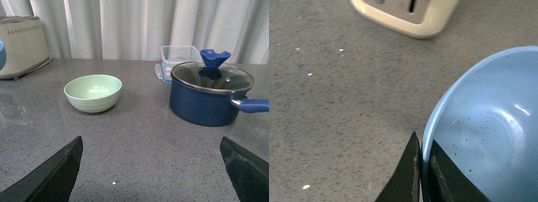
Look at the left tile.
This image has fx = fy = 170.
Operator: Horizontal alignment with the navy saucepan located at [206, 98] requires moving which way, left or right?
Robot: Right.
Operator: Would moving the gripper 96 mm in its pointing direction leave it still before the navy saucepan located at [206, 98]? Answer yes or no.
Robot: Yes.
